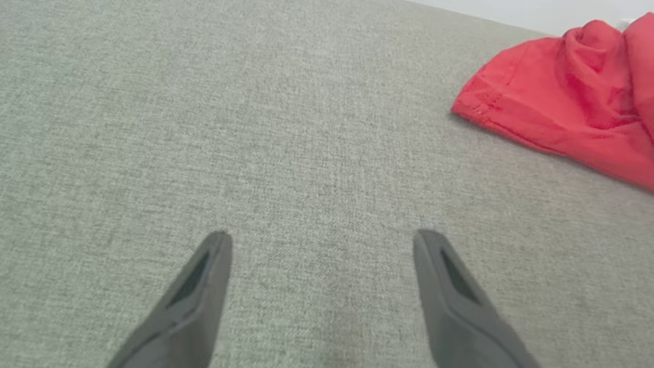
For the spot at pixel [393, 243] versus the garment seen at [616, 91], the deeper object is the garment seen at [616, 91].
The spot at pixel [378, 105] has a depth from the camera of 24.4 centimetres.
The nearer to the camera, of the spot at pixel [116, 297] and the spot at pixel [32, 13], is the spot at pixel [116, 297].
A straight line from the garment seen at [616, 91] to the spot at pixel [137, 60] would be 27.6 centimetres long.
Behind the spot at pixel [9, 355], at a greater camera distance, sits the spot at pixel [272, 36], by 15.5 centimetres.
The estimated distance from the spot at pixel [393, 243] to the spot at pixel [9, 355] is 13.6 centimetres.
